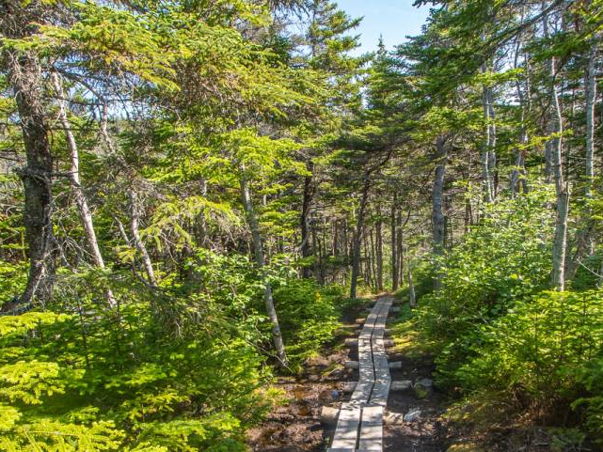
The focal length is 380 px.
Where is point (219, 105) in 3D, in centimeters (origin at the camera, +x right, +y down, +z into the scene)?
(-133, -206, 678)

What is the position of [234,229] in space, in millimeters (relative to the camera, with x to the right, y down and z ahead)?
(-1603, 95, 10025)

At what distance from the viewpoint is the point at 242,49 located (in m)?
6.10

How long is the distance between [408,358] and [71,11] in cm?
1091

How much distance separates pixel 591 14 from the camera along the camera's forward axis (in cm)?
613

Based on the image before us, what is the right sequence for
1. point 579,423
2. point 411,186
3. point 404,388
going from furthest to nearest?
point 411,186 > point 404,388 > point 579,423

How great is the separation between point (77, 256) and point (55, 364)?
3115mm

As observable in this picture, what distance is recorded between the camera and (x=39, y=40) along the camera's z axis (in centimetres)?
481

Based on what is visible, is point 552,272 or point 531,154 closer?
point 552,272

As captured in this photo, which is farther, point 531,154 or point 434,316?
point 531,154

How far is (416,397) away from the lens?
28.8ft

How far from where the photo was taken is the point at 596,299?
18.9 ft

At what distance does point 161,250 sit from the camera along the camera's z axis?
24.5 ft

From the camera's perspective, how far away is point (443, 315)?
9212 millimetres

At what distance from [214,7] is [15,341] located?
21.8ft

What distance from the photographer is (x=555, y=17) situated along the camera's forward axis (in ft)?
24.9

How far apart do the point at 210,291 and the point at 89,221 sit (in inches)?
96.3

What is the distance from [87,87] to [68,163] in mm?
4543

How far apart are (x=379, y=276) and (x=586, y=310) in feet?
72.4

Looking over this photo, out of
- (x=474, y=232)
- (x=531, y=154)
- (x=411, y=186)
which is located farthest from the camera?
(x=411, y=186)

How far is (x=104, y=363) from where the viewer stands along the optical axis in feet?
17.5

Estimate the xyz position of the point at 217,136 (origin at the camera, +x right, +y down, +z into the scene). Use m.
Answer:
(-1.53, -1.72, 7.60)

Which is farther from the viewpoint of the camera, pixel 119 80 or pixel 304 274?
pixel 304 274
